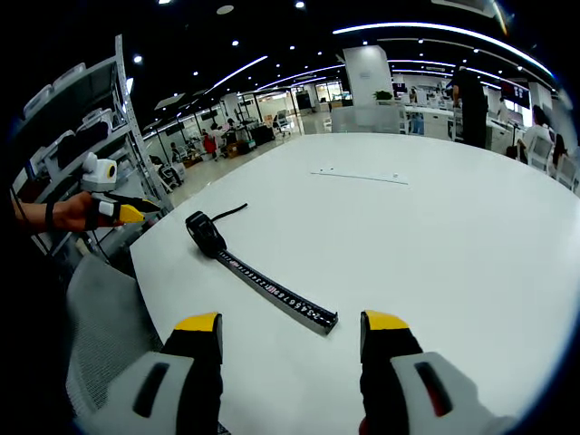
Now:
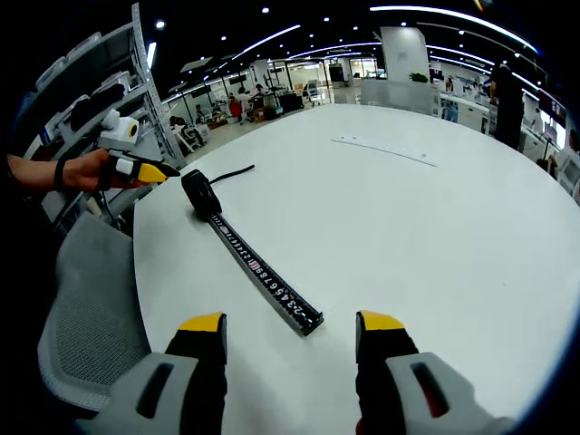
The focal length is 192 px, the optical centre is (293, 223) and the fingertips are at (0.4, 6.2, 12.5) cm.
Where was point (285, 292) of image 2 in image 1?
[302, 305]
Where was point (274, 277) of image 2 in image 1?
[290, 295]
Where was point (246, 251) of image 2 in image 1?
[260, 279]
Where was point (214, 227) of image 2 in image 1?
[224, 263]
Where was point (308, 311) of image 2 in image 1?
[325, 315]
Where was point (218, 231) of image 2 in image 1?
[229, 265]
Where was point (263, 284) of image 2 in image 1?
[283, 302]
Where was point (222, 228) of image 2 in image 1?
[232, 263]
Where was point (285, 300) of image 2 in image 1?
[304, 311]
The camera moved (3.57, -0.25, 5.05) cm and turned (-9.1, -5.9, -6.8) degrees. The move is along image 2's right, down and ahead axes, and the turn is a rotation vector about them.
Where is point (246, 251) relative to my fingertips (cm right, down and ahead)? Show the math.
Same point in image 1: (260, 279)
Lens distortion: small
With the camera's turn undone = (260, 279) rotated by (9.1, 5.9, 6.8) degrees = (276, 244)
Shift in x = 276 − 246 = 30 px
Pixels from centre = 276 − 293 = -17 px
Depth = (focal length × move right − pixels from centre × move ahead) / shift = (192 × 3.57 − (-17) × 5.05) / 30 = (685.44 − (-85.85)) / 30 = 771.29 / 30 = 25.7 cm
Right of the camera ≈ -6.5 cm
Down from the camera ≈ 3.8 cm
From the fingertips = (right, down, depth) − fingertips = (-6.5, 3.8, 25.7) − (0.4, 6.2, 12.5) = (-6.9, -2.4, 13.2) cm
Between the fingers? no
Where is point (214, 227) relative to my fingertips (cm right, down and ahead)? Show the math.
Same point in image 1: (224, 263)
Lens distortion: small
With the camera's turn undone = (224, 263) rotated by (9.1, 5.9, 6.8) degrees = (244, 224)
Shift in x = 244 − 214 = 30 px
Pixels from centre = 244 − 293 = -49 px
Depth = (focal length × move right − pixels from centre × move ahead) / shift = (192 × 3.57 − (-49) × 5.05) / 30 = (685.44 − (-247.45)) / 30 = 932.89 / 30 = 31.1 cm
Right of the camera ≈ -13.6 cm
Down from the camera ≈ 0.7 cm
From the fingertips = (right, down, depth) − fingertips = (-13.6, 0.7, 31.1) − (0.4, 6.2, 12.5) = (-14.0, -5.5, 18.6) cm
Between the fingers? no
